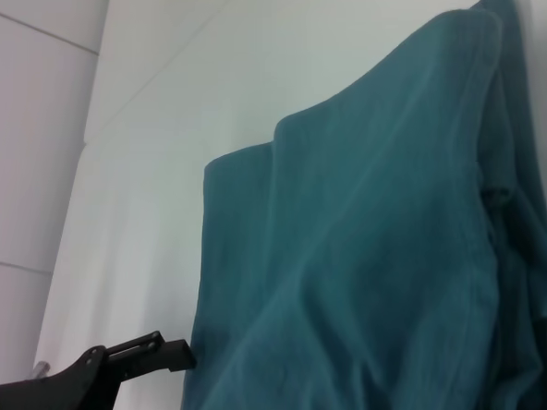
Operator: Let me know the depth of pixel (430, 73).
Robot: 26.2 cm
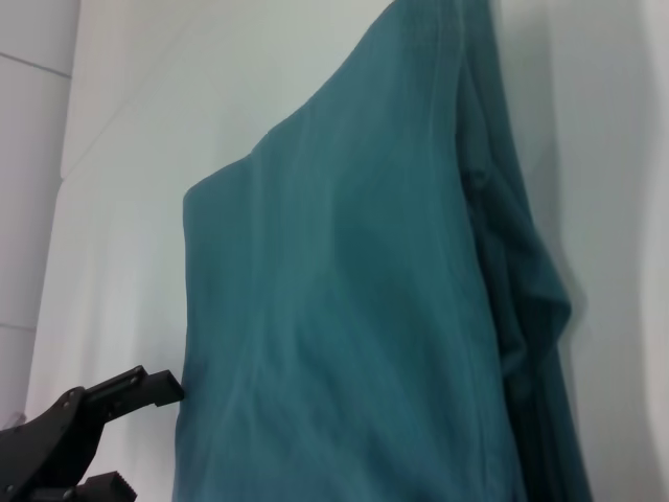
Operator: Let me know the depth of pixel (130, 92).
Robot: 70.9 cm
